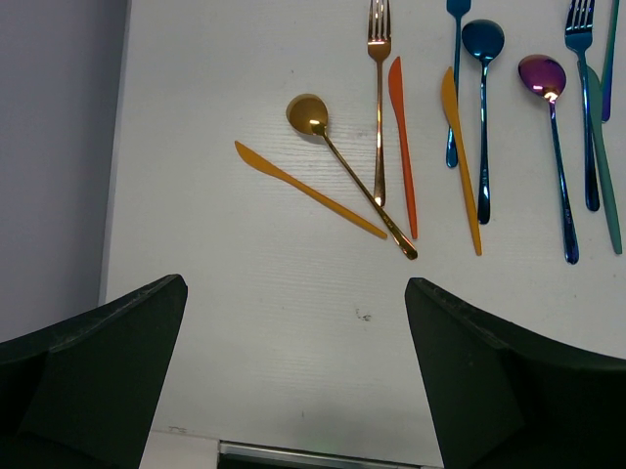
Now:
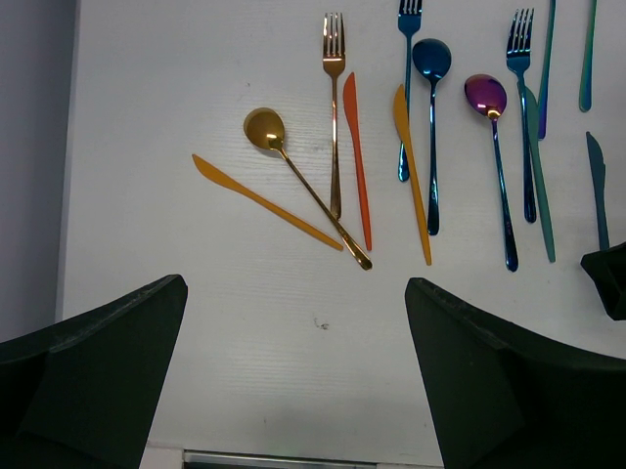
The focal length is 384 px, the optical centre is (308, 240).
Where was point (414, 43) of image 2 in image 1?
[463, 24]
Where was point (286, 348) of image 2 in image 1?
[326, 339]
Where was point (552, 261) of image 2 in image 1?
[618, 253]
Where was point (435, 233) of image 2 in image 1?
[486, 221]
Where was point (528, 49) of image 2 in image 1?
[590, 25]
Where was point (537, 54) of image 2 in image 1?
[600, 31]
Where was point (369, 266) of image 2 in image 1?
[414, 255]
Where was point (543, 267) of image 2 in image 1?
[607, 259]
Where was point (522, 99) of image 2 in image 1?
[583, 79]
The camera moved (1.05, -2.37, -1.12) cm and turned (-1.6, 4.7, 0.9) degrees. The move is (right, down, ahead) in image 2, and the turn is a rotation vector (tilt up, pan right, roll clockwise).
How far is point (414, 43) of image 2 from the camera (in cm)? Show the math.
In image 1: (463, 24)
Lens distortion: small
Corrected for the turn = (463, 24) rotated by (1.6, -4.7, -0.9) degrees = (426, 14)
Parallax in y = 14 - 43 = -29 px
Pixels from centre = 14 - 240 = -226 px
Depth = (focal length * move down - pixels from centre * move ahead) / parallax = (384 * (-2.37) - (-226) * (-1.12)) / (-29) = (-910.08 - 253.12) / (-29) = -1163.2 / (-29) = 40.1 cm
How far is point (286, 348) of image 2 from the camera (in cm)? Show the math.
In image 1: (326, 339)
Lens distortion: small
Corrected for the turn = (326, 339) rotated by (1.6, -4.7, -0.9) degrees = (296, 328)
Parallax in y = 328 - 348 = -20 px
Pixels from centre = 328 - 240 = 88 px
Depth = (focal length * move down - pixels from centre * move ahead) / parallax = (384 * (-2.37) - 88 * (-1.12)) / (-20) = (-910.08 - (-98.56)) / (-20) = -811.52 / (-20) = 40.6 cm
